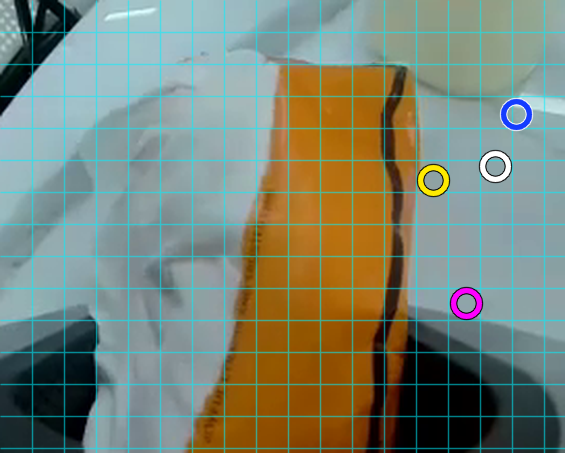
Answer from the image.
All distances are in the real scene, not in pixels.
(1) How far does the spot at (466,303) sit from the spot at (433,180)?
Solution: 5.6 centimeters
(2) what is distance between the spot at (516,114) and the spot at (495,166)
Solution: 3.7 centimeters
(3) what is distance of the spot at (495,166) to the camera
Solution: 13.7 centimeters
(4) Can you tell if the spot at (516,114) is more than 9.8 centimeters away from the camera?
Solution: yes
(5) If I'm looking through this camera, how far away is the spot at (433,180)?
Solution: 14.2 centimeters
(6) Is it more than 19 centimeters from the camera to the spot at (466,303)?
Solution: no
